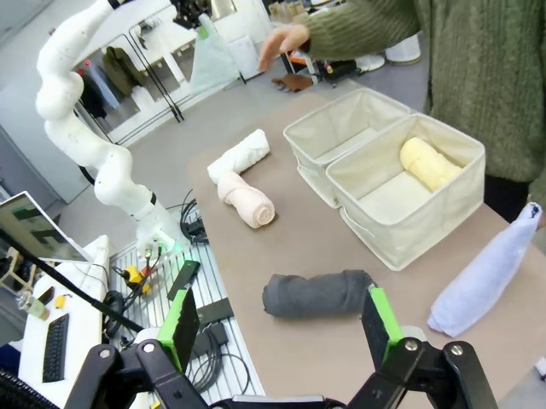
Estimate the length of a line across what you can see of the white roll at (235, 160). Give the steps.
Physical size ≈ 21.3 cm
Edge pixels: (210, 178), (266, 139)
Apparent size = √((266 - 210)² + (178 - 139)²) = 68 px
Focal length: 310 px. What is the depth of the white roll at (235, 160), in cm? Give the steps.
Distance = focal length · physical size / apparent size = 310 · 21.3 / 68 = 97.1 cm
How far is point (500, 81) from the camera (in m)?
0.432
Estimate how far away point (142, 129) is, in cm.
424.1
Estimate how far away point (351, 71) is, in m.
3.013
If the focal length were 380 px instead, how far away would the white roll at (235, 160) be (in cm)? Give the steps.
Distance = focal length · physical size / apparent size = 380 · 21.3 / 68 = 119.0 cm
